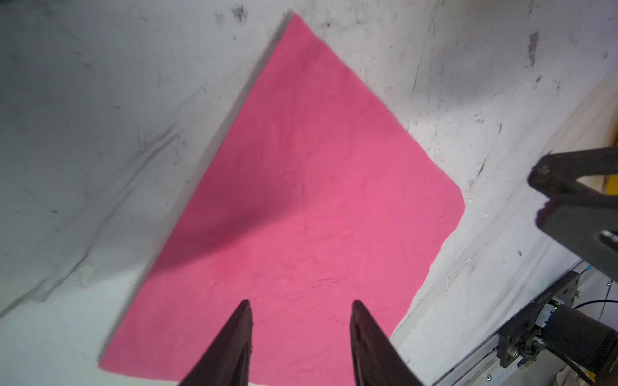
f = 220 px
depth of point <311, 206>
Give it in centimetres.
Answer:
about 13.8 cm
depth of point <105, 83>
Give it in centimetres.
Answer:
about 9.1 cm
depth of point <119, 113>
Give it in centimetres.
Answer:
about 9.5 cm
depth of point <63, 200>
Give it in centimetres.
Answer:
about 9.4 cm
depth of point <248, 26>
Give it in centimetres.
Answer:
about 10.6 cm
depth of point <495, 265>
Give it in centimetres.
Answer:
about 25.7 cm
